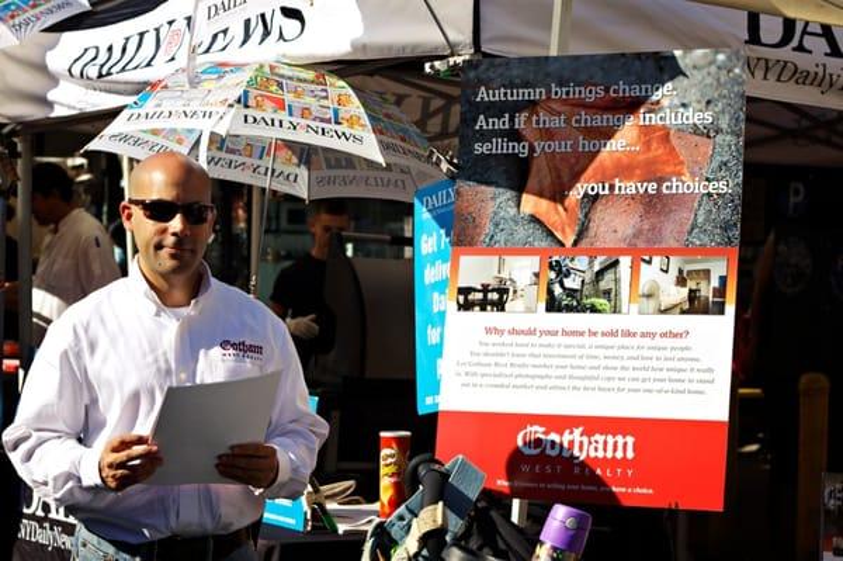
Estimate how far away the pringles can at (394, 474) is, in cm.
466.4
